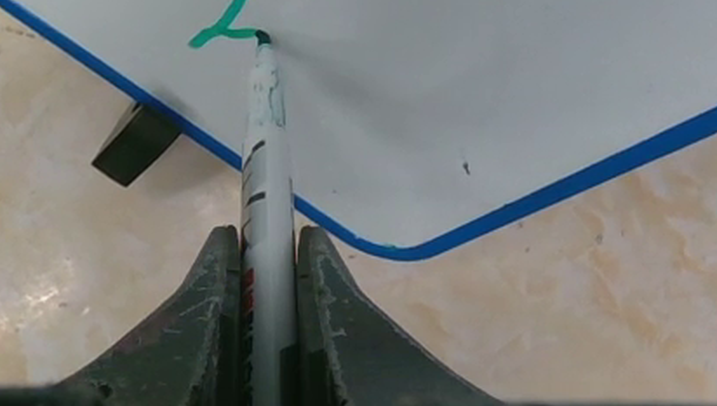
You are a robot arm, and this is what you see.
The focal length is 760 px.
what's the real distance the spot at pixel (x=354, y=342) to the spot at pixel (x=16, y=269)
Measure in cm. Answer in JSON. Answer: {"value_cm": 18.7}
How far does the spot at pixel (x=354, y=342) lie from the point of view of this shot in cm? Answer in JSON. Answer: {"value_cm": 8.7}
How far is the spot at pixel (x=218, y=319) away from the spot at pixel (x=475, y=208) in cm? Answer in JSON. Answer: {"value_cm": 12.9}
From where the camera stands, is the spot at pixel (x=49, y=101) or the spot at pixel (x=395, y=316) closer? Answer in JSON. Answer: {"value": "spot at pixel (x=49, y=101)"}
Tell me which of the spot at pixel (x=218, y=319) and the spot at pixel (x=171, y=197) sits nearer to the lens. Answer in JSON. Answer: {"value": "spot at pixel (x=218, y=319)"}
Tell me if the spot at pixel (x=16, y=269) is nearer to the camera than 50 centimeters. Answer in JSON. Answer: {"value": true}
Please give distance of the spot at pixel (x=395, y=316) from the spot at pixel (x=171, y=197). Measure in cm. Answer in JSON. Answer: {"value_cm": 9.2}
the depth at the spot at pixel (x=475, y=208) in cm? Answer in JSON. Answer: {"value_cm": 21.0}
